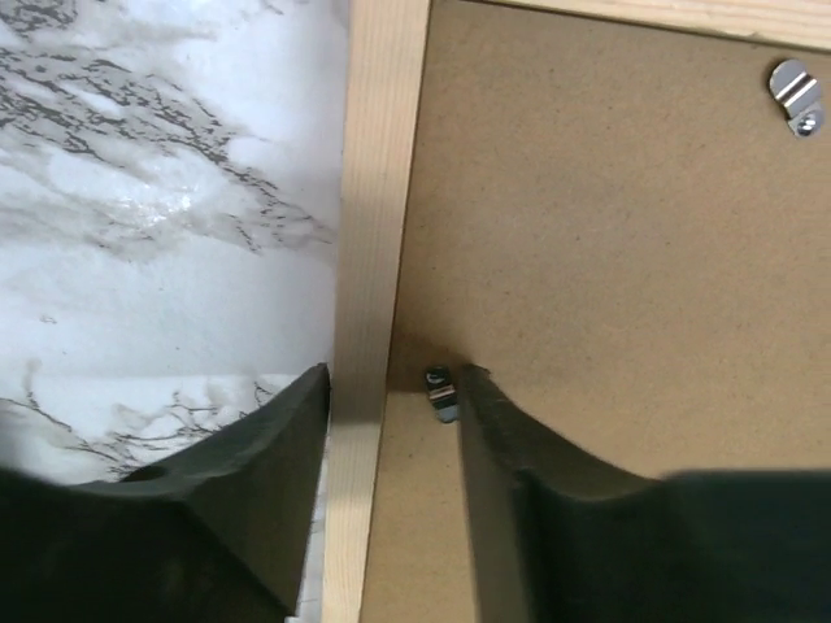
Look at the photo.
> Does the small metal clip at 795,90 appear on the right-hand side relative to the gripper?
yes
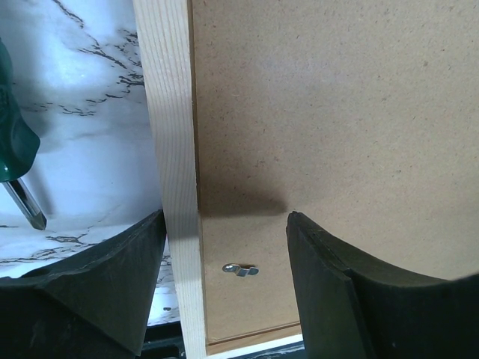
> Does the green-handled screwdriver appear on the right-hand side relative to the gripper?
no
